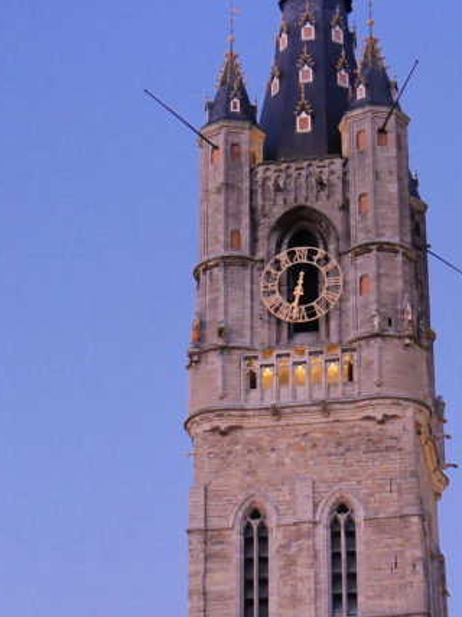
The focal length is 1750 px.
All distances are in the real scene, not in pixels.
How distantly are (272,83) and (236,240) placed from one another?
31.9 feet

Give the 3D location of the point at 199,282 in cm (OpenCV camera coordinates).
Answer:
(-124, -103, 6967)

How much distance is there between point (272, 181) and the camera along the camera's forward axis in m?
70.8

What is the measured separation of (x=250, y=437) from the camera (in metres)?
65.3

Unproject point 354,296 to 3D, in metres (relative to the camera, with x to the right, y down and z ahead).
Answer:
(4.76, -0.44, 67.45)

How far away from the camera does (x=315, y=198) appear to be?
230ft

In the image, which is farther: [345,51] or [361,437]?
[345,51]

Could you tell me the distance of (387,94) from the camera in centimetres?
7114

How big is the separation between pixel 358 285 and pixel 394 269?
4.95ft

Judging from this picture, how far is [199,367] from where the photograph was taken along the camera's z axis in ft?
220

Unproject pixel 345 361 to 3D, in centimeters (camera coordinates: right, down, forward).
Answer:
(433, 202, 6586)

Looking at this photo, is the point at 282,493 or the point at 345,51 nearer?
the point at 282,493

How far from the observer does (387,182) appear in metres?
69.0

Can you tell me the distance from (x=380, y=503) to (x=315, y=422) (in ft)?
13.1

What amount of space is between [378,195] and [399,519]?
13.4 meters

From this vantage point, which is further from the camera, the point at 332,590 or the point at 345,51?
the point at 345,51

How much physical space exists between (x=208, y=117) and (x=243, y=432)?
14890mm

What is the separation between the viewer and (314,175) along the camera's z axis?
231ft

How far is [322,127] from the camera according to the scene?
7248 cm

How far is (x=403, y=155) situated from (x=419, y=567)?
57.5 ft

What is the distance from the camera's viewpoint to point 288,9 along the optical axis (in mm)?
79084
